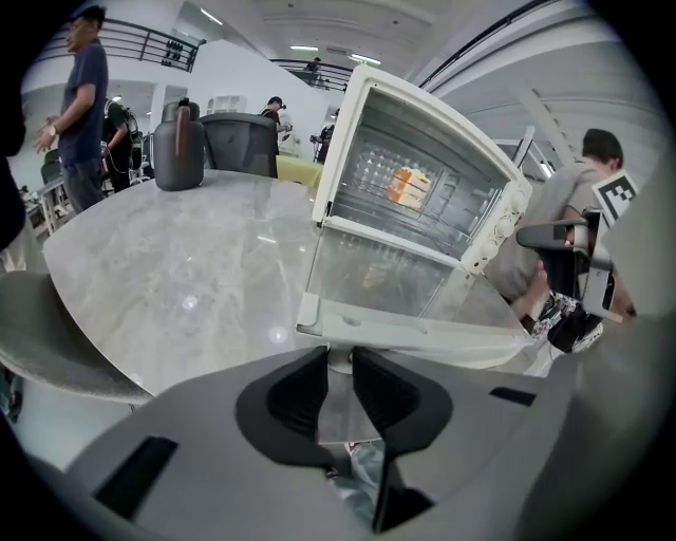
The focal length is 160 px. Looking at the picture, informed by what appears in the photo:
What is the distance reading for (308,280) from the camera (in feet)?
0.593

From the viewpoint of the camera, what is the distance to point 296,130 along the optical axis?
2.662 m

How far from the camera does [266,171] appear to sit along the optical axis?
69.8 cm

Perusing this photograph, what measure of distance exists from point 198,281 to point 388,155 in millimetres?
511

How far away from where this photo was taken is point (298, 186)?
54.0cm

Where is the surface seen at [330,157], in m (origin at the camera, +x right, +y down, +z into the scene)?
(-0.011, -0.161, 0.202)

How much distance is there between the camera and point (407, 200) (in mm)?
271

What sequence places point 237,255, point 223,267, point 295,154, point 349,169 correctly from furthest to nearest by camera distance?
point 295,154 > point 349,169 > point 237,255 > point 223,267

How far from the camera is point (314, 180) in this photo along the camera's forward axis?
1250 mm

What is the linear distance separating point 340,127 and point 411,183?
0.150 meters

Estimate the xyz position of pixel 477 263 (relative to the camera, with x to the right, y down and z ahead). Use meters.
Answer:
(0.330, -0.015, 0.305)

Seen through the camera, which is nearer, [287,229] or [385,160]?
[287,229]

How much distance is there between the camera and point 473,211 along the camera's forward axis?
0.957ft

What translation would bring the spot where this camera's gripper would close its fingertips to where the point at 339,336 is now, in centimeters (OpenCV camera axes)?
(-0.7, -1.1, -1.3)

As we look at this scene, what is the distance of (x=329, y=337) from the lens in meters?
0.097

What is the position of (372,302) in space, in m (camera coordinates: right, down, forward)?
(0.039, 0.038, 0.178)

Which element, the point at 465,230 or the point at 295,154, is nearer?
the point at 465,230

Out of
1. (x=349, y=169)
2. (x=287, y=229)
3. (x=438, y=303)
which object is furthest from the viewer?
(x=349, y=169)

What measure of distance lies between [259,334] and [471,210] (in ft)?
1.511

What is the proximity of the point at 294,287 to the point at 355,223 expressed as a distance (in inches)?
6.71

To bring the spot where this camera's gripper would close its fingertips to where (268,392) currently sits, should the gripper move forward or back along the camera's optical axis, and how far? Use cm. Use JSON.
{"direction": "back", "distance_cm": 5.6}

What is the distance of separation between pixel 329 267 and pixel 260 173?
0.813m

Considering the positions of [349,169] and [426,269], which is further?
[349,169]

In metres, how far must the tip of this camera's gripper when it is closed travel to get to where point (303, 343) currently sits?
0.041

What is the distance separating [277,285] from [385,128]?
418 millimetres

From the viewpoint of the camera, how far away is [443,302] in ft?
0.680

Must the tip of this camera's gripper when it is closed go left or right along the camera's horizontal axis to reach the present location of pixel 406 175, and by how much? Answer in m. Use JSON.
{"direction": "right", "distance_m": 0.117}
